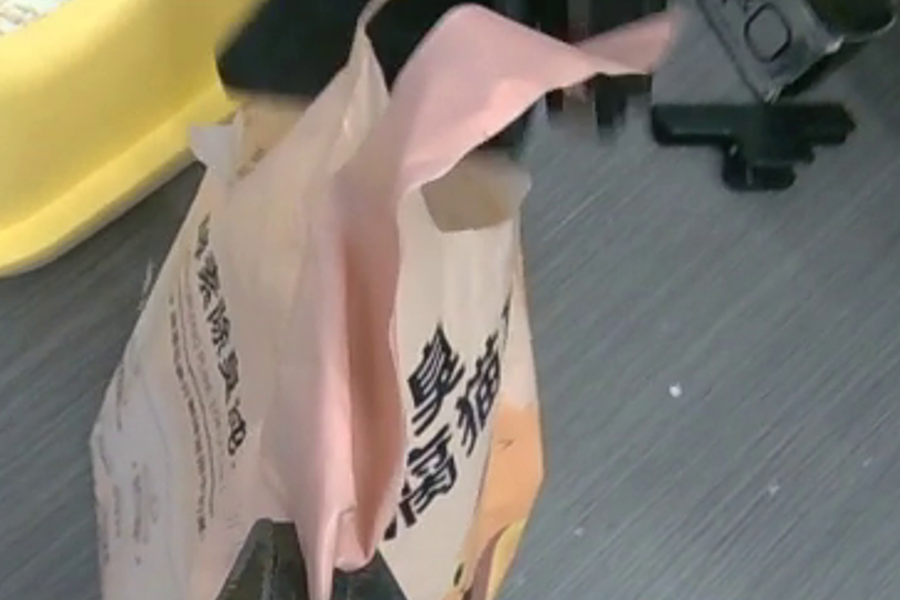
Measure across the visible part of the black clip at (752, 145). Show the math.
Real size ~ 4.1 cm
Opposite edges: (752, 106), (753, 190)
Apparent size = sqrt((753 - 752)**2 + (190 - 106)**2) = 84 px
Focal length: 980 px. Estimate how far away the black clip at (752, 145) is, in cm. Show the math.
Distance from the camera = focal length * real size / apparent size = 980 * 4.1 / 84 = 47.8 cm
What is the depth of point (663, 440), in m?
0.435
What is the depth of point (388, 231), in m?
0.131
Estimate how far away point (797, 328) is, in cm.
45.4
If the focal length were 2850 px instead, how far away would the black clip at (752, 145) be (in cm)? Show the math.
Distance from the camera = focal length * real size / apparent size = 2850 * 4.1 / 84 = 139.1 cm
